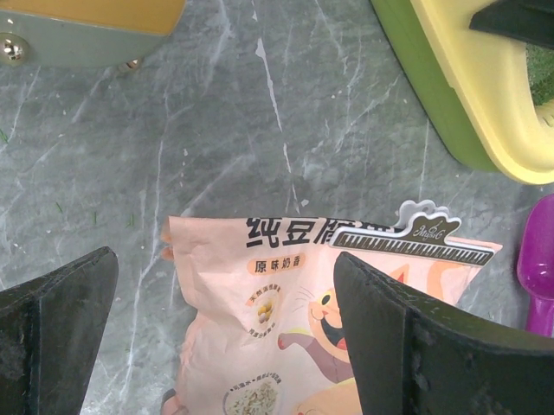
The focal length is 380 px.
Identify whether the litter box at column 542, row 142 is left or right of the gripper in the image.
Hmm, right.
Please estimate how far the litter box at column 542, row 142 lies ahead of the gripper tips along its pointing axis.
Approx. 188 millimetres.
